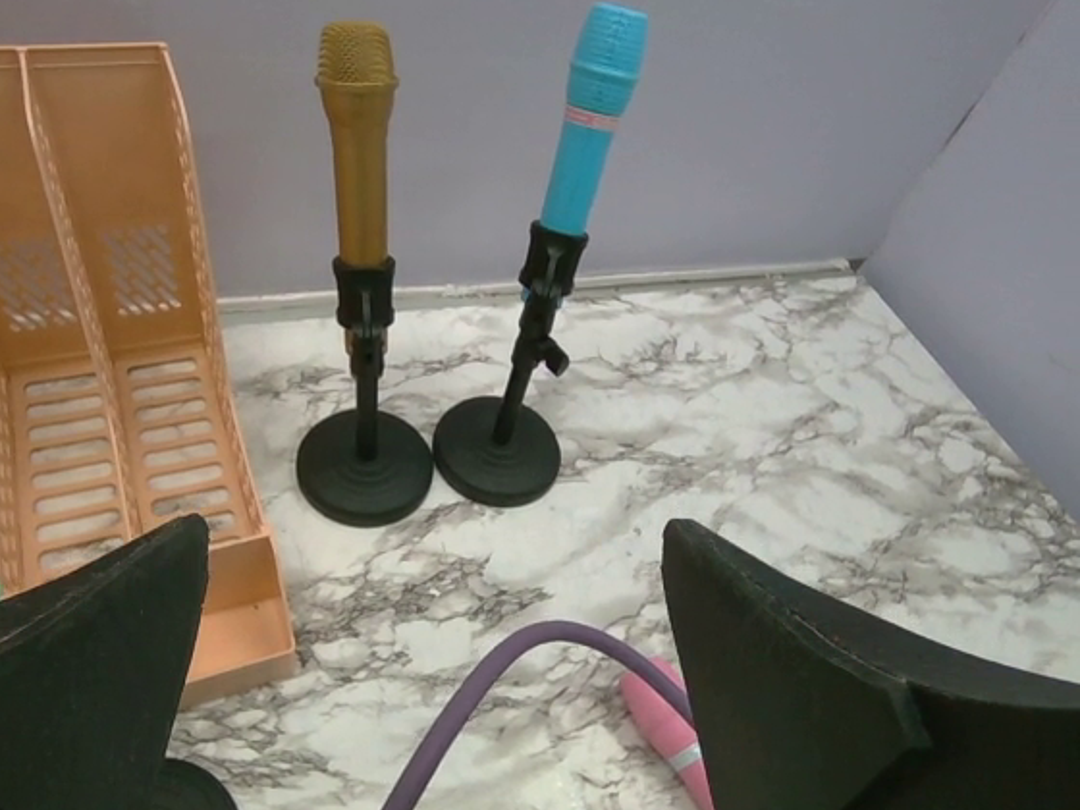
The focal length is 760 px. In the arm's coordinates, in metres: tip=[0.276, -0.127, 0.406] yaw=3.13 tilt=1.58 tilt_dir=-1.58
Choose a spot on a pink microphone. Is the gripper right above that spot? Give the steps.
Pink microphone: at (658, 720)
Where the gripper would land: below the picture
Offset right in the picture ~ 0.201 m
Offset up in the picture ~ 0.101 m
Picture right, in the arm's axes = (cos(yaw), sin(yaw)) = (cos(3.13), sin(3.13)) = (-1.000, 0.012)
Picture up, in the arm's axes = (-sin(yaw), cos(yaw)) = (-0.012, -1.000)
Move = offset right * picture right + offset up * picture up = 0.201 * (-1.000, 0.012) + 0.101 * (-0.012, -1.000) = (-0.202, -0.099) m
Goal = tip + move = (0.276, -0.127) + (-0.202, -0.099) = (0.074, -0.226) m
Length of the move = sqrt((-0.202)**2 + (-0.099)**2) = 0.225 m
Lined up (within 0.02 m)? 0.225 >= 0.02, so no
